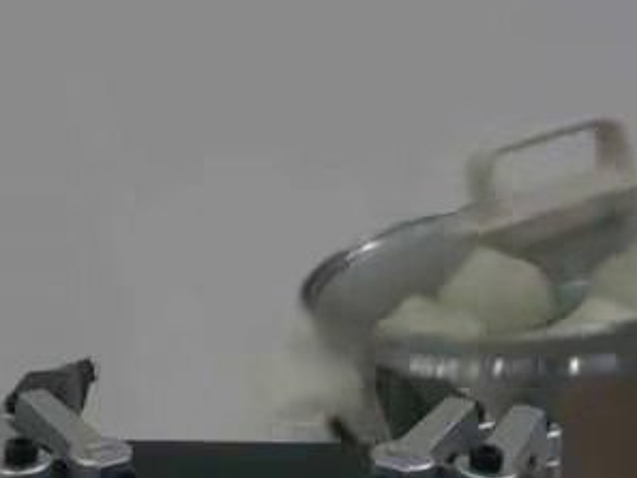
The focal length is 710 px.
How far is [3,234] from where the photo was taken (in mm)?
643

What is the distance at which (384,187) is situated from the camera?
27.71 inches

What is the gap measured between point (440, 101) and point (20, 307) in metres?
0.454

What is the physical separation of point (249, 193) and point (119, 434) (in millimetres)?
272

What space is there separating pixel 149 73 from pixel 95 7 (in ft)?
0.262

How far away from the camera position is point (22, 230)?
64.6 cm

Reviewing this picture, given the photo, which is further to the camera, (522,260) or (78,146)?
(78,146)

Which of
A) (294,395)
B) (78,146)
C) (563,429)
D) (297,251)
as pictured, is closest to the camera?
(563,429)

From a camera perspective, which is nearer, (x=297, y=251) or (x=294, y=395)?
(x=294, y=395)

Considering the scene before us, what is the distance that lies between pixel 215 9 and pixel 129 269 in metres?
0.262

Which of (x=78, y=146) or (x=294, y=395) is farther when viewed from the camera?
(x=78, y=146)

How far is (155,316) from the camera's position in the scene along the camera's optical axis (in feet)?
2.234

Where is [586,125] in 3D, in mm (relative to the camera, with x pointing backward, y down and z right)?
(-728, -112, 255)

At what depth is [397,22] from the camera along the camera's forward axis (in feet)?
2.243

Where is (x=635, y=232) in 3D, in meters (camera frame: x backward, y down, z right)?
(-0.477, -0.005, 0.195)

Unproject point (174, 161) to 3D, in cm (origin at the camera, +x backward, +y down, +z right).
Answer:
(-66.4, -7.4, -14.0)

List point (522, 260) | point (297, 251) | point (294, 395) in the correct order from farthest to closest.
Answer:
point (297, 251), point (522, 260), point (294, 395)

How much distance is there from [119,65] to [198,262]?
204 millimetres

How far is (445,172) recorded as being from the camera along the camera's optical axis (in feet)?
2.334

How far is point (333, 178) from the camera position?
0.694 m

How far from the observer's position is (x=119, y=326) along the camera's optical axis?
676mm

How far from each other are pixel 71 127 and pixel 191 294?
0.199 metres

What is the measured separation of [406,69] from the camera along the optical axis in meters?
0.691
